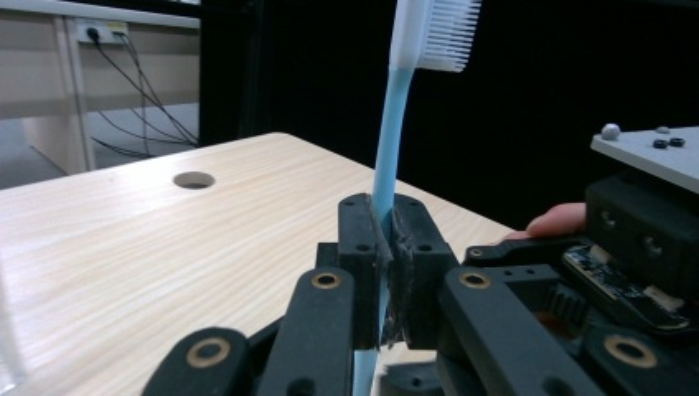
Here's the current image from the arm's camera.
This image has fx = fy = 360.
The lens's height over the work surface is 223 millimeters.
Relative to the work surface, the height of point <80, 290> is 0 millimeters.
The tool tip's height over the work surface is 166 millimeters.
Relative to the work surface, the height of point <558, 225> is 148 millimeters.
